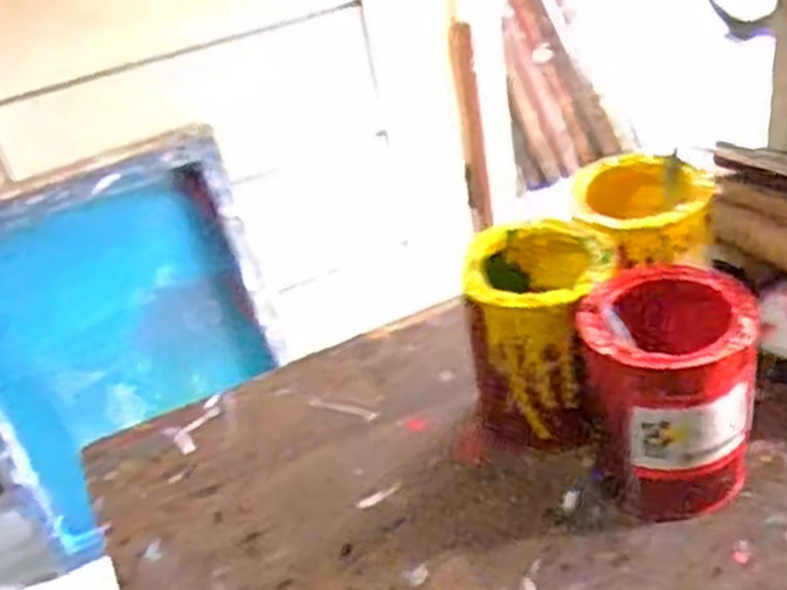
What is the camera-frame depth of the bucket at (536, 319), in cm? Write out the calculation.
Opposite edges: (549, 219), (510, 444)
Real span parallel to the image plane: about 17.0 cm
Span in the image = sqrt((549 - 510)^2 + (444 - 219)^2) = 228 px
Focal length: about 980 px
Depth = focal length * real span / span in the image = 980 * 17.0 / 228 = 73.1 cm
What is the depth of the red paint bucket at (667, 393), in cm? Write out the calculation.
Opposite edges: (663, 265), (663, 522)
Real span parallel to the image plane: about 17.4 cm
Span in the image = 522 - 265 = 257 px
Depth = focal length * real span / span in the image = 980 * 17.4 / 257 = 66.4 cm
